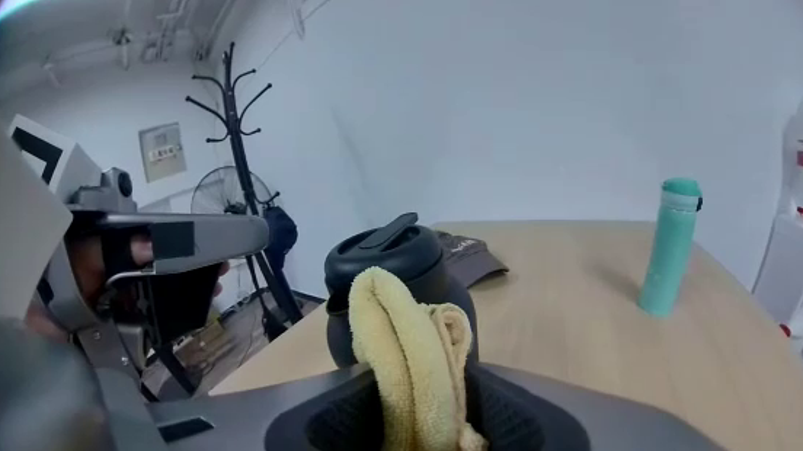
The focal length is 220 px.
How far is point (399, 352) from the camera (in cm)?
9.0
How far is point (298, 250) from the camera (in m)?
1.903
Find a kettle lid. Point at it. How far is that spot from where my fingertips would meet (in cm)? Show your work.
Where the fingertips would meet: at (413, 356), depth ≈ 10.7 cm
Kettle lid: at (405, 249), depth ≈ 14.4 cm
Forward = object depth - fingertip depth = 14.4 - 10.7 = 3.7 cm
Right of the fingertips ≈ -0.7 cm
Down from the fingertips ≈ -5.5 cm
Distance = sqrt(forward^2 + right^2 + down^2) = sqrt(3.7^2 + (-0.7)^2 + (-5.5)^2) = 6.7 cm
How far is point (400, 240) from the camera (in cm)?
16.5
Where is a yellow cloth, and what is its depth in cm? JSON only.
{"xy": [415, 346], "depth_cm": 8.9}
